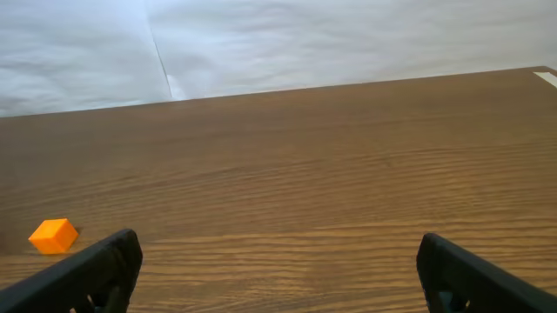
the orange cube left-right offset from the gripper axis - left by 24 cm
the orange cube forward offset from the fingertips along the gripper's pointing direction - 14 cm
